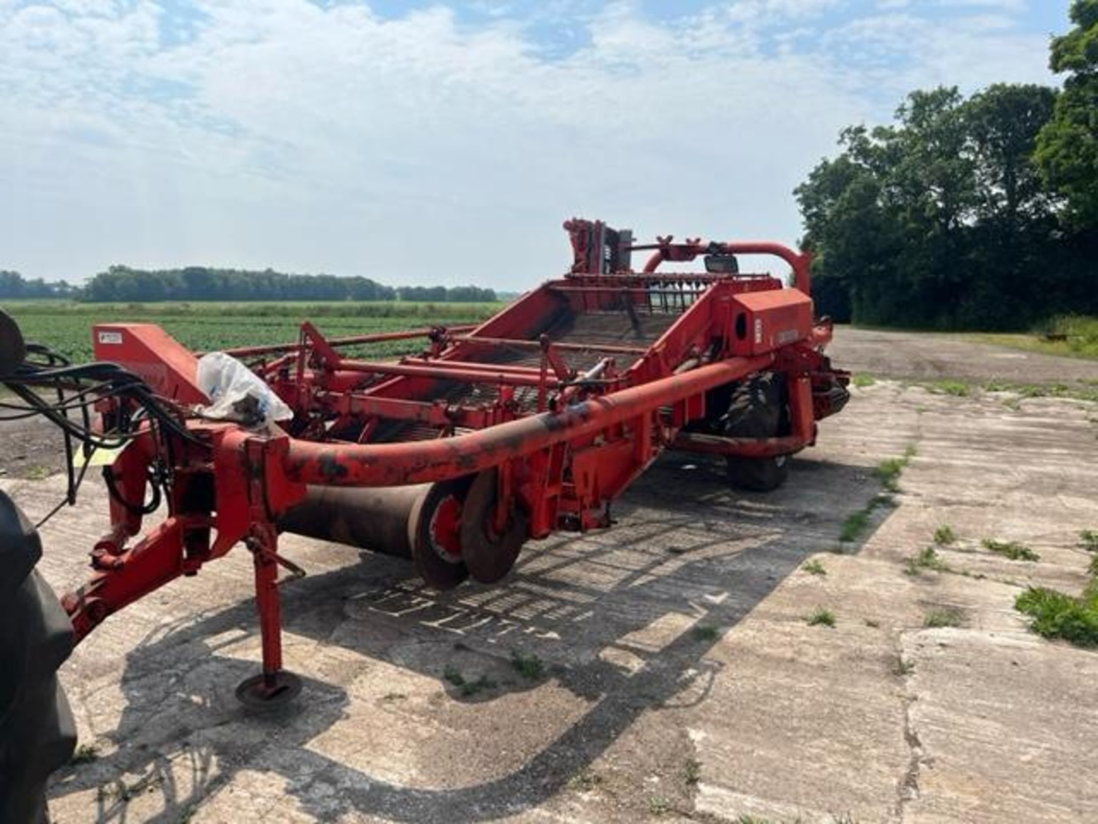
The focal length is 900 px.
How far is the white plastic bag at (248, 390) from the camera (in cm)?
328.9
